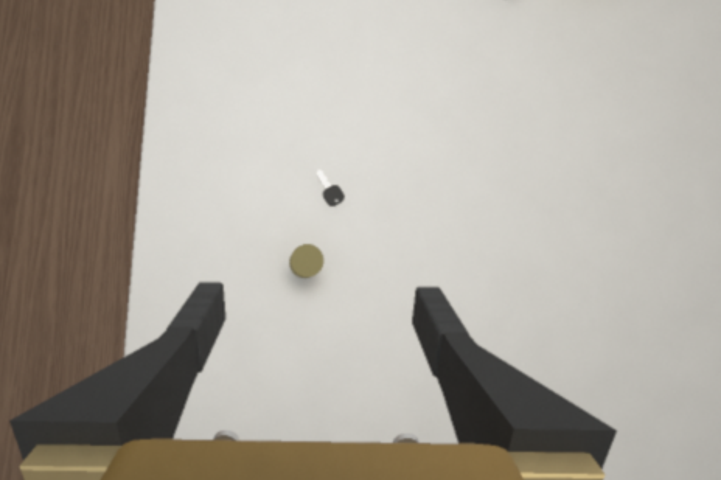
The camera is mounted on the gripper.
Query: Is the cap at pixel [306, 261] left or right of the gripper, and by how much?
Result: 1.5 centimetres to the left.
Query: Required end-effector translation to pixel [361, 345]?
1: 4.0 centimetres to the left; 15.7 centimetres down; 20.1 centimetres forward
2: 4.0 centimetres to the left; 15.7 centimetres up; 20.1 centimetres forward
3: 4.0 centimetres to the right; 15.7 centimetres down; 20.1 centimetres forward
4: 4.0 centimetres to the right; 15.7 centimetres up; 20.1 centimetres forward
Result: 3
Query: How far left or right of the fingertips is pixel [222, 221]?
1: 10.1 centimetres to the right
2: 10.1 centimetres to the left
Result: 2
